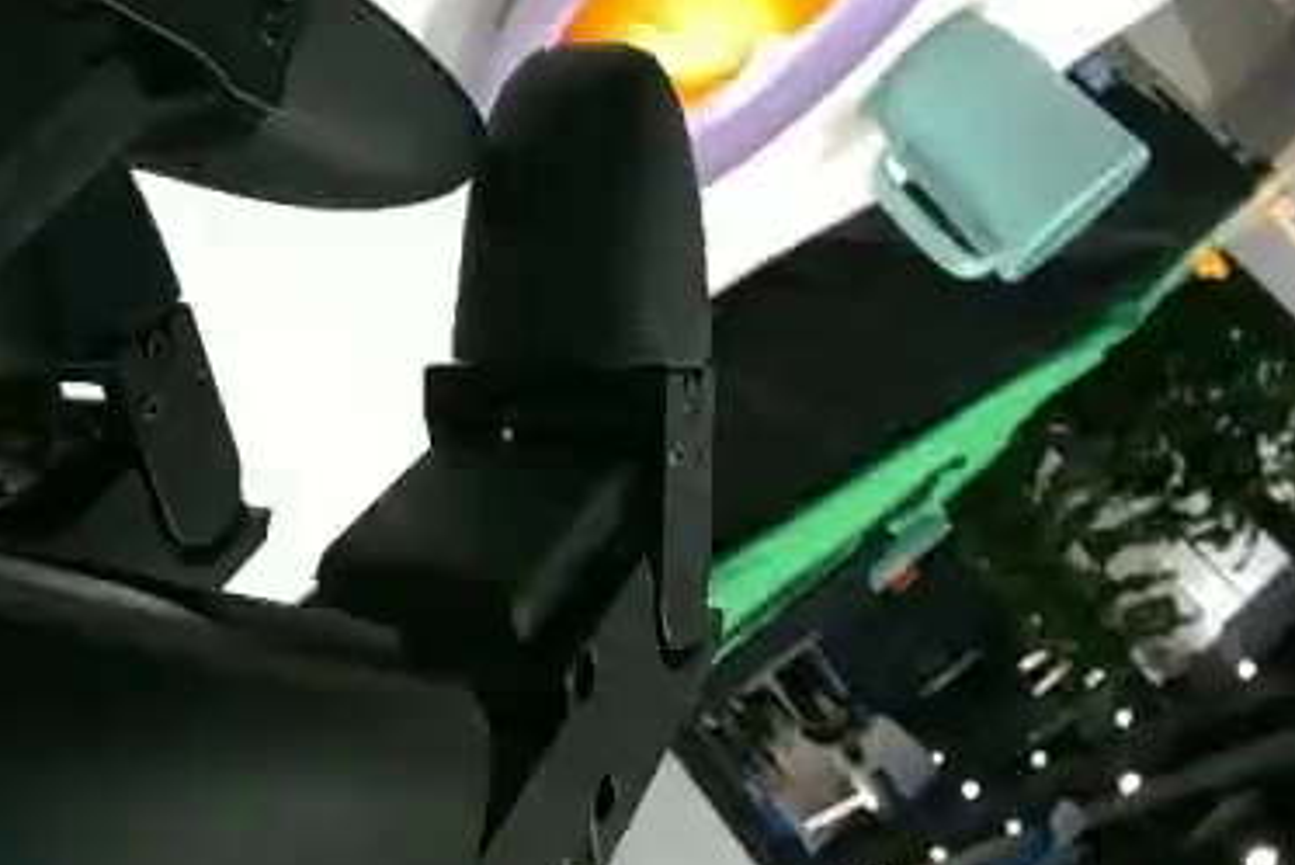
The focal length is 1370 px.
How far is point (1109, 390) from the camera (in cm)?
394.4
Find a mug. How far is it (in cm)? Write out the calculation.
Location: (998, 158)
Endpoints: (905, 231), (1059, 77)
Span in the image = √((1059 − 905)² + (231 − 77)²) = 218 px
True span ≈ 8.7 cm
Depth = focal length × true span / span in the image = 1370 × 8.7 / 218 = 54.7 cm
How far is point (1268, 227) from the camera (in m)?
2.438
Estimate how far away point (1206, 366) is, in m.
3.901
